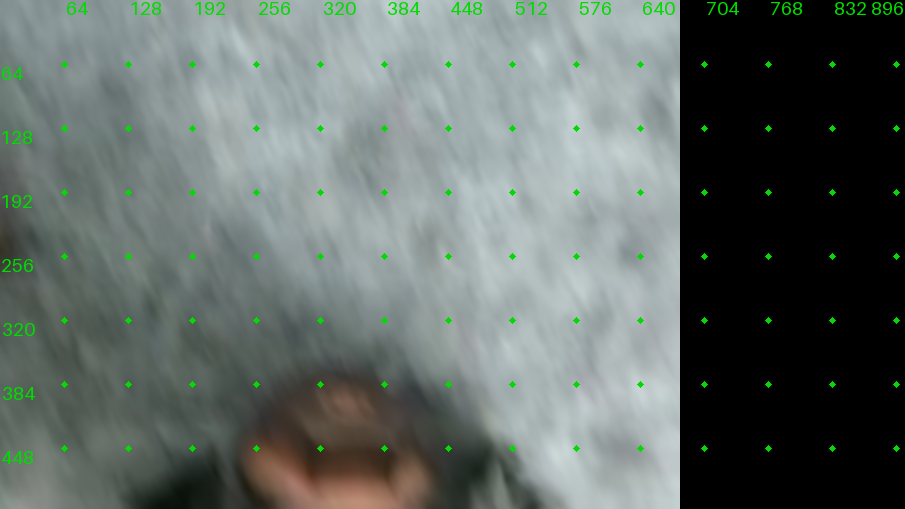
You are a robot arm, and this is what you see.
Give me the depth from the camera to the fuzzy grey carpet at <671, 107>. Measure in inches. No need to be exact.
4
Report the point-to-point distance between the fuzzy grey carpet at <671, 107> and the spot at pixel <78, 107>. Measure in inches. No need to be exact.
2
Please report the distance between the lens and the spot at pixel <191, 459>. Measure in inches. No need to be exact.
4
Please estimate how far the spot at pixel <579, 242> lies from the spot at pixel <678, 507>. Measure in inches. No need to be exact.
1
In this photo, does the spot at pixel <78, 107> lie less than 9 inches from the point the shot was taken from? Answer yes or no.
Yes
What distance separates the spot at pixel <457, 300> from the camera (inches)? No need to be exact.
4
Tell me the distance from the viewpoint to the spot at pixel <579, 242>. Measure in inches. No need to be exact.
4
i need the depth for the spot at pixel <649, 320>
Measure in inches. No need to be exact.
4
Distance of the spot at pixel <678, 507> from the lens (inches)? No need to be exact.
4
